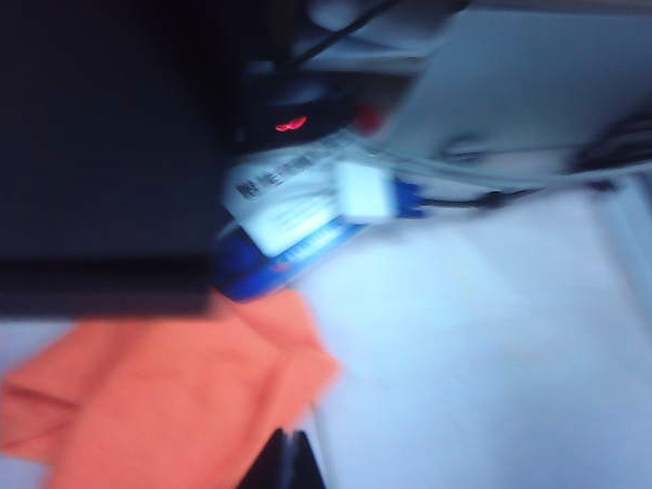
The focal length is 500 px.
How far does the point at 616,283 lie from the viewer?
0.44 meters

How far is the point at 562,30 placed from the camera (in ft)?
1.10

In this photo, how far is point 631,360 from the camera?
1.350ft

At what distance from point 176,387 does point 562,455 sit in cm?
27.9

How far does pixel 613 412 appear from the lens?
388mm

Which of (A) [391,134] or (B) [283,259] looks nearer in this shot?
(B) [283,259]

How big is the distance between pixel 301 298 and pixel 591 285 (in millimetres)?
264

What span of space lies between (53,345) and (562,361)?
0.36 metres

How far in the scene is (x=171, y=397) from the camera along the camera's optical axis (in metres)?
0.29

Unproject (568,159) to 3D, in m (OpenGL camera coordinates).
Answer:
(0.234, 0.082, -0.477)

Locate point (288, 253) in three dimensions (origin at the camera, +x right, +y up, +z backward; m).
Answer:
(-0.026, -0.007, -0.351)

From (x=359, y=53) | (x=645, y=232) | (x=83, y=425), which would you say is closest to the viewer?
(x=83, y=425)

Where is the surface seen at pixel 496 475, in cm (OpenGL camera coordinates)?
(11.9, -16.1, -34.7)

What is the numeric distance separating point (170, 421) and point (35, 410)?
0.259 ft

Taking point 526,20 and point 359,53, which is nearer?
point 526,20

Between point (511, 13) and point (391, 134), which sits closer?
point (511, 13)

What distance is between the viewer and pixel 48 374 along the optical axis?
0.29 m

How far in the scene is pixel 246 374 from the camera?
298 mm

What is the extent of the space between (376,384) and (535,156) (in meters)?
0.27

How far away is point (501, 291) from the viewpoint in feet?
1.34

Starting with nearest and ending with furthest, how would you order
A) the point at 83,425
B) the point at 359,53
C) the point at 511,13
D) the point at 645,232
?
the point at 83,425
the point at 511,13
the point at 359,53
the point at 645,232

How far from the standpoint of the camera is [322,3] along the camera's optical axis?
1.145ft

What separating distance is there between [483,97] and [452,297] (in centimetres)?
16.2
